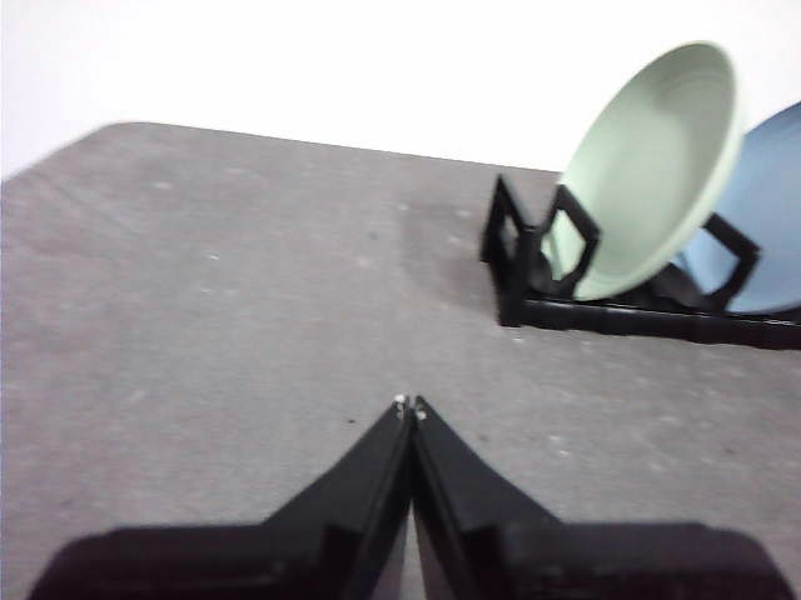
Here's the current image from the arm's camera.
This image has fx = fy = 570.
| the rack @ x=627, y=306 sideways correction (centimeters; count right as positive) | +16.2 |
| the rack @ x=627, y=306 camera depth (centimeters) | 42.6 |
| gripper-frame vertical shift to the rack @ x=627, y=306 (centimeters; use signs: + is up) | -8.1 |
